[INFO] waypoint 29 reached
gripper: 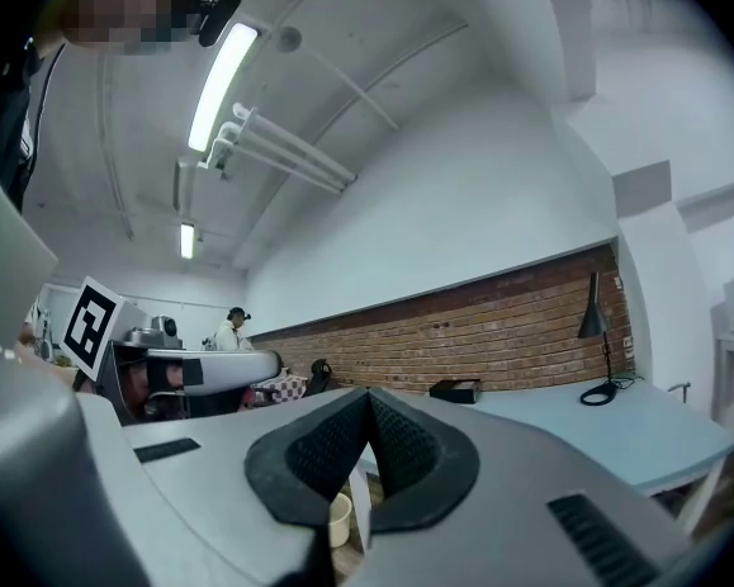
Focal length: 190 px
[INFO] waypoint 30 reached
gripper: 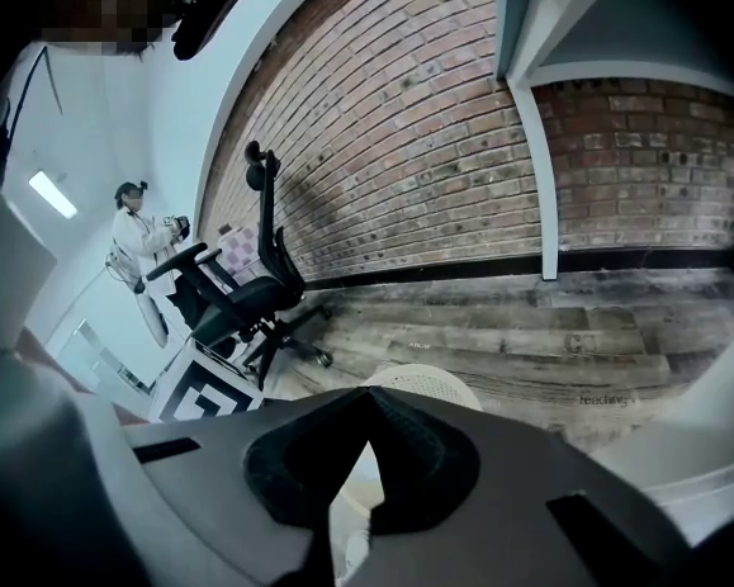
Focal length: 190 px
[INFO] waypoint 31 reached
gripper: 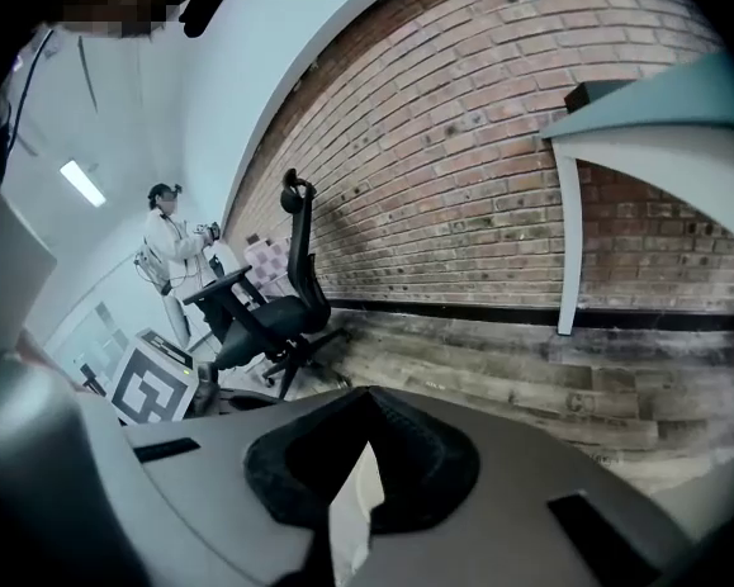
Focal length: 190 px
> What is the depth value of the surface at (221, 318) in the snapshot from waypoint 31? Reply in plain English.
Relative to the camera, the surface at (221, 318) in the snapshot from waypoint 31 sits at a depth of 1.24m.
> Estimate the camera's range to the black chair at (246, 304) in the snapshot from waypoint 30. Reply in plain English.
The distance between the lens and the black chair at (246, 304) in the snapshot from waypoint 30 is 0.71m.
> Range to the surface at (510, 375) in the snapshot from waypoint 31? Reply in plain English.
The scene depth at the surface at (510, 375) in the snapshot from waypoint 31 is 0.59m.
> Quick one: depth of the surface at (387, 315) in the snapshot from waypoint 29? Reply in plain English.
The camera sees the surface at (387, 315) in the snapshot from waypoint 29 at a depth of 1.53m.
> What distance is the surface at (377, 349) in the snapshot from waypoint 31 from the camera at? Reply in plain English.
The depth of the surface at (377, 349) in the snapshot from waypoint 31 is 1.05m.
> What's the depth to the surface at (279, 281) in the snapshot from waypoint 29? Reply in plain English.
The scene depth at the surface at (279, 281) in the snapshot from waypoint 29 is 2.82m.
